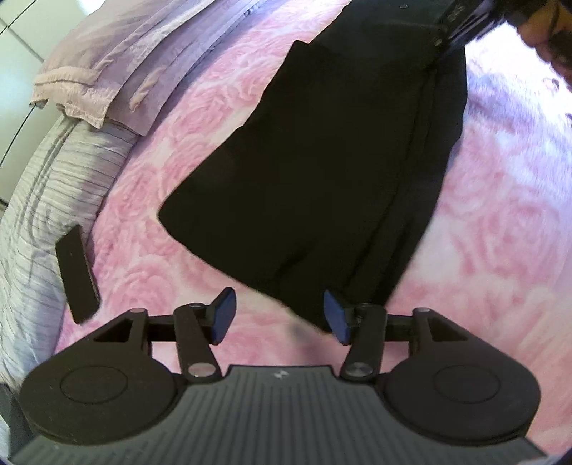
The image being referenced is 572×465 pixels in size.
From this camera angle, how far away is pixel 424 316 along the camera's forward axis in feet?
0.290

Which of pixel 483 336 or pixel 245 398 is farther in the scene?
pixel 483 336

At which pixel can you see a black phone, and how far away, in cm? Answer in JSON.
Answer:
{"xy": [77, 268], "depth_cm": 36.8}

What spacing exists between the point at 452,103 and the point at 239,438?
0.968ft

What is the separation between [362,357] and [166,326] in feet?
0.240

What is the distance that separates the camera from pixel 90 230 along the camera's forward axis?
1.388ft

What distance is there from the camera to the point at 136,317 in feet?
0.287

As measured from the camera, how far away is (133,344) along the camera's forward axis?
0.222ft

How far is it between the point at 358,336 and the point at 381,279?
4.60 inches

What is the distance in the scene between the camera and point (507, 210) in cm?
16.3

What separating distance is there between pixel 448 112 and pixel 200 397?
283 mm

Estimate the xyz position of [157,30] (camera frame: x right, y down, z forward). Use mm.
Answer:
(-256, -413, 384)

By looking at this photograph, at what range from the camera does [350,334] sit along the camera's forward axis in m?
0.095

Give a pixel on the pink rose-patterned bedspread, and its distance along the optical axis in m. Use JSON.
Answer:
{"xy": [501, 229], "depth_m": 0.162}

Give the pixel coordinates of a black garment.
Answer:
[321, 171]

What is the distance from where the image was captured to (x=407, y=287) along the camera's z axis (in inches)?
7.17

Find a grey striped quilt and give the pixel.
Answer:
(39, 200)

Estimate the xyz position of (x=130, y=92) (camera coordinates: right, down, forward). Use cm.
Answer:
(-29.6, -27.5, 40.6)

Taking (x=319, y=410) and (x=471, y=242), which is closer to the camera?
(x=319, y=410)

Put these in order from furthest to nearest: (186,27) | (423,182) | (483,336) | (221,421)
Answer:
(186,27) > (423,182) > (483,336) > (221,421)

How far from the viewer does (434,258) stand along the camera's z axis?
0.180 metres
